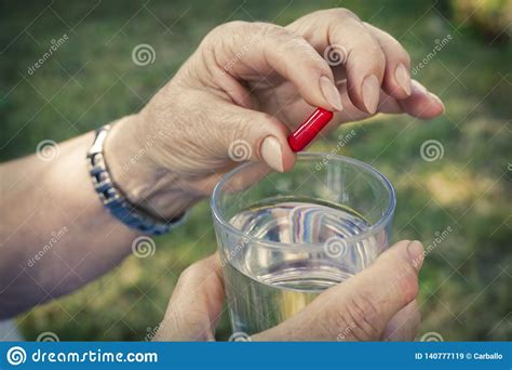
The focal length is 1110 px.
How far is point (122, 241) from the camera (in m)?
0.564
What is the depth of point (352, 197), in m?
0.442
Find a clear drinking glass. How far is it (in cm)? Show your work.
Location: (296, 234)
Edges: (227, 283), (380, 173)
Size in the image = √((380 − 227)² + (283 − 173)²) = 188 px
Actual size ≈ 7.5 cm
Distance from the camera = focal length × actual size ÷ size in the image = 1110 × 7.5 ÷ 188 = 44.3 cm
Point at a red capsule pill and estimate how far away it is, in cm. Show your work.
Location: (309, 129)
Edges: (291, 147), (328, 110)
Size in the image = √((328 − 291)² + (147 − 110)²) = 52 px
Actual size ≈ 2.0 cm
Distance from the camera = focal length × actual size ÷ size in the image = 1110 × 2.0 ÷ 52 = 42.7 cm
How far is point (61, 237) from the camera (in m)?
0.563
